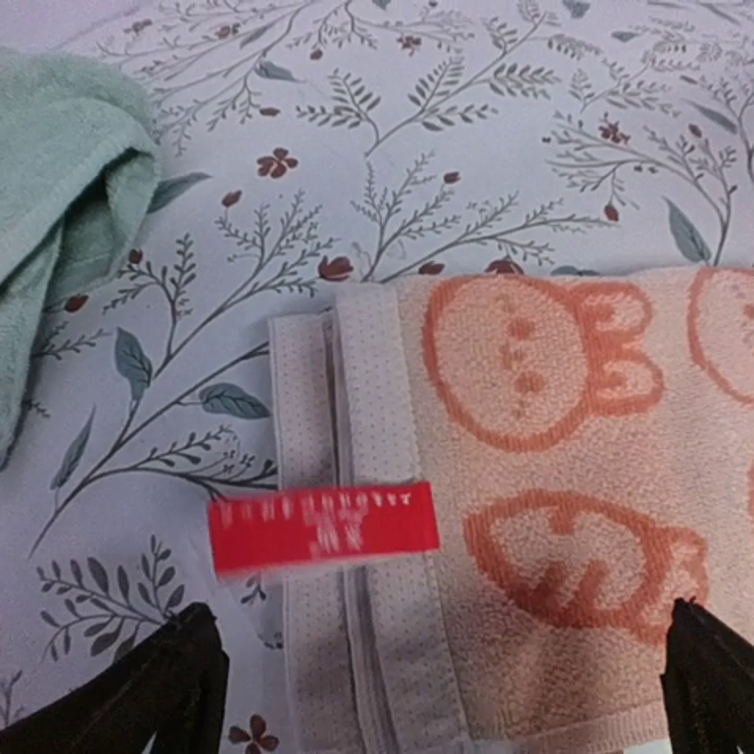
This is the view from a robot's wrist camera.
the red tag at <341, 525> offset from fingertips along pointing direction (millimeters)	15
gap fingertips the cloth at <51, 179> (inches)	7.1
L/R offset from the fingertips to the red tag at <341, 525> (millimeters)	left by 20
